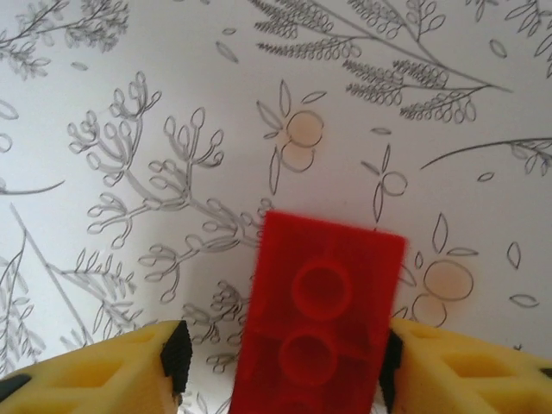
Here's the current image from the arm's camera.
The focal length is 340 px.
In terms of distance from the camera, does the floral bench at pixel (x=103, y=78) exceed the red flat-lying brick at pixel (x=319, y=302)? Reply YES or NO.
YES.
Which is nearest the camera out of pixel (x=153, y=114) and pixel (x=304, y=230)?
Pixel (x=304, y=230).
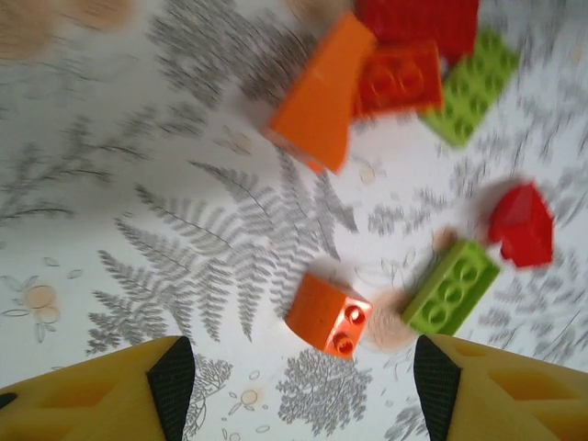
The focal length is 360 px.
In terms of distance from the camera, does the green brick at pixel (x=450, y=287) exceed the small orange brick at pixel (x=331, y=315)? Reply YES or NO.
YES.
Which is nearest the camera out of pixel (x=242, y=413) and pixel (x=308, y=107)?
Pixel (x=308, y=107).
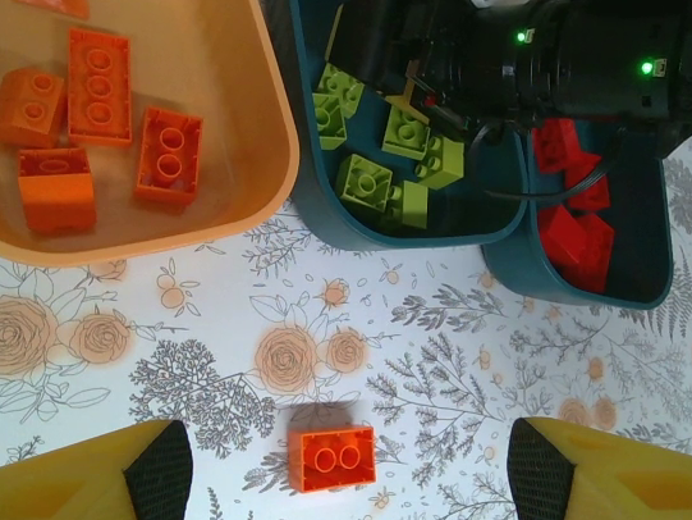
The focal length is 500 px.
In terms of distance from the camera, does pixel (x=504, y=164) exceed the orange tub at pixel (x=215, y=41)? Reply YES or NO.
YES.
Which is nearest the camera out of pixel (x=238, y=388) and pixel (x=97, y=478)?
Pixel (x=97, y=478).
